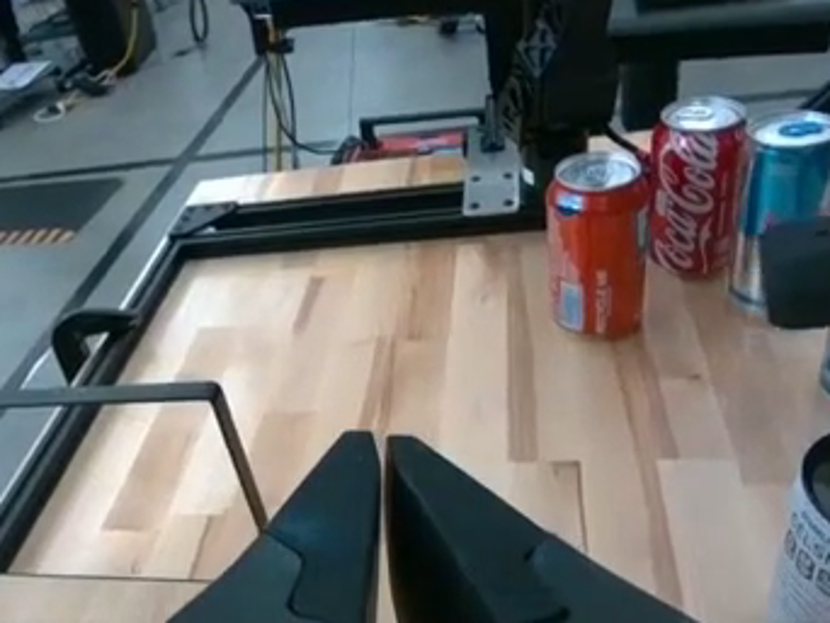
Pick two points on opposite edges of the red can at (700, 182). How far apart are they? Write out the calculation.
True span ≈ 13.1 cm
Endpoints: (700, 98), (700, 277)
Apparent span = 277 − 98 = 179 px
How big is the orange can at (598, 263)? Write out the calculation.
True span ≈ 12.7 cm
Endpoints: (598, 153), (598, 335)
Apparent span = 335 − 153 = 182 px
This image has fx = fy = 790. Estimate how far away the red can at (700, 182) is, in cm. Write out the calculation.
Distance from the camera = focal length × true span / apparent span = 790 × 13.1 / 179 = 57.8 cm
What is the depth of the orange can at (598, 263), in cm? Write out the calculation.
Distance from the camera = focal length × true span / apparent span = 790 × 12.7 / 182 = 55.1 cm
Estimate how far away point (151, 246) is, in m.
2.761
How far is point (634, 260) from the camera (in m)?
0.534
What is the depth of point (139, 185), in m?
3.238
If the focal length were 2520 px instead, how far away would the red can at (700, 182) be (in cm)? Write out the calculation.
Distance from the camera = focal length × true span / apparent span = 2520 × 13.1 / 179 = 184.4 cm
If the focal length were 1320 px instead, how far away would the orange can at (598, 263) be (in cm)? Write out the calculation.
Distance from the camera = focal length × true span / apparent span = 1320 × 12.7 / 182 = 92.1 cm
